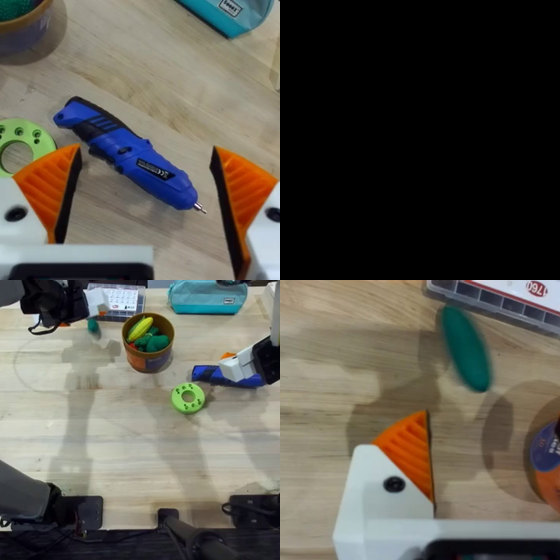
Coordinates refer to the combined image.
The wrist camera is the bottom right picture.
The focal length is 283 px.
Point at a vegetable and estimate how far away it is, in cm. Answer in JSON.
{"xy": [466, 348], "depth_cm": 25.8}
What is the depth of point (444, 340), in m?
0.299
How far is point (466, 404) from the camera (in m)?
0.311
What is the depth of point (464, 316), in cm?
27.1
